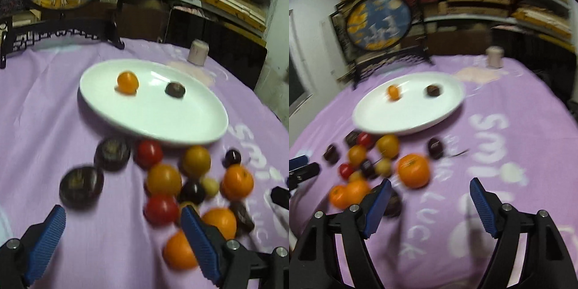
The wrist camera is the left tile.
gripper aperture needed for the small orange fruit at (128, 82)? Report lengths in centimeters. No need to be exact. ~4 cm.
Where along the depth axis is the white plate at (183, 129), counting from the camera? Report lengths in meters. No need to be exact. ~0.27 m.
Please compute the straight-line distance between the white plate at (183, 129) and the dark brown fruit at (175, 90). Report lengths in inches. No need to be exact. ~4 in.
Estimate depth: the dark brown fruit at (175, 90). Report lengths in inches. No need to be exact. ~13 in.
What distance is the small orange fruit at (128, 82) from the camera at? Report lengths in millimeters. ~290 mm.
